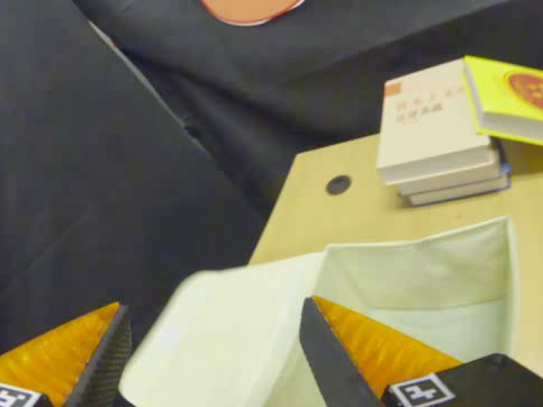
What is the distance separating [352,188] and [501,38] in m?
0.496

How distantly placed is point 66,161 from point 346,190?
613mm

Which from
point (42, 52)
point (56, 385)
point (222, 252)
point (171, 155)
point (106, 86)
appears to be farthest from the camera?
point (222, 252)

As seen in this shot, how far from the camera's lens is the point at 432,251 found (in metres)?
0.328

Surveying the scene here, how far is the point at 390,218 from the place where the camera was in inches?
23.40

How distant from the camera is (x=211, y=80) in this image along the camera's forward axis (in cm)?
84.7

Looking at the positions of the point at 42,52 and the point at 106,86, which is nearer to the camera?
the point at 42,52

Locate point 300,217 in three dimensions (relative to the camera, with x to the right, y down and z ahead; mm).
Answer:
(59, 33, 724)

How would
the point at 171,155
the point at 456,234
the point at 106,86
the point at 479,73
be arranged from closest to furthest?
the point at 456,234 < the point at 479,73 < the point at 106,86 < the point at 171,155

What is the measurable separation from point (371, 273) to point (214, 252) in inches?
28.06

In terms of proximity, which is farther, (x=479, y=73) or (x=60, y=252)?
(x=60, y=252)

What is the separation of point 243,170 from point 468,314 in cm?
83.4

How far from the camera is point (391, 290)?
399 mm

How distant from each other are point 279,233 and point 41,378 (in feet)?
2.109

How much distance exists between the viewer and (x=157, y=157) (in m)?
0.889

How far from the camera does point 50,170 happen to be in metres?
0.689

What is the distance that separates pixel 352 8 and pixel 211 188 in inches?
26.24

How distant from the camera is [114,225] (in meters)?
0.831

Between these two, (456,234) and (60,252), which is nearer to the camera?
(456,234)

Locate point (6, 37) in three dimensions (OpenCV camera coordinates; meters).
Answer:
(-0.572, -0.406, 0.552)

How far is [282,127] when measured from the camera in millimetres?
939

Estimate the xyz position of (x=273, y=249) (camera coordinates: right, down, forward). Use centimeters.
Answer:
(0.6, 9.9, 68.6)

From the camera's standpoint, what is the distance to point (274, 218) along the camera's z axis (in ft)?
2.515
